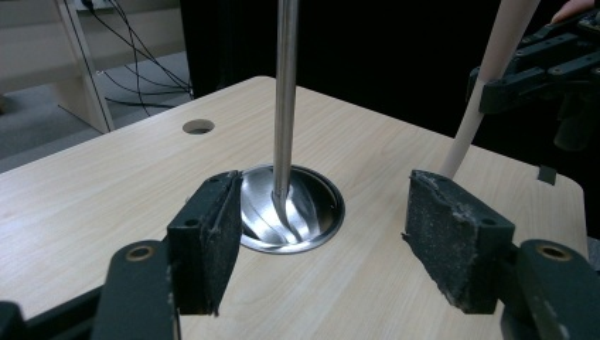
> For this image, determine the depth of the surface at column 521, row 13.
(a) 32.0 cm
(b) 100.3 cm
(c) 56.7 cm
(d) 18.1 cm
(d) 18.1 cm
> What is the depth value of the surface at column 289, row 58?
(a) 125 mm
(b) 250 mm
(b) 250 mm
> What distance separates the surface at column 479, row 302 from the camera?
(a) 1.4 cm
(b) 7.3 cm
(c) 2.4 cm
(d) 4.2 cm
(b) 7.3 cm
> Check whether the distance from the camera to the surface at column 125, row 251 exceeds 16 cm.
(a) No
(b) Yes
(a) No
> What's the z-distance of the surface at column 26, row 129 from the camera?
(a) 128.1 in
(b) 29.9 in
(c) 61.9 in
(c) 61.9 in
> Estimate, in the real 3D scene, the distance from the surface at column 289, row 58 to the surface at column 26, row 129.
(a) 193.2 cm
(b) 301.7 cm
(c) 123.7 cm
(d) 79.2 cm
(a) 193.2 cm
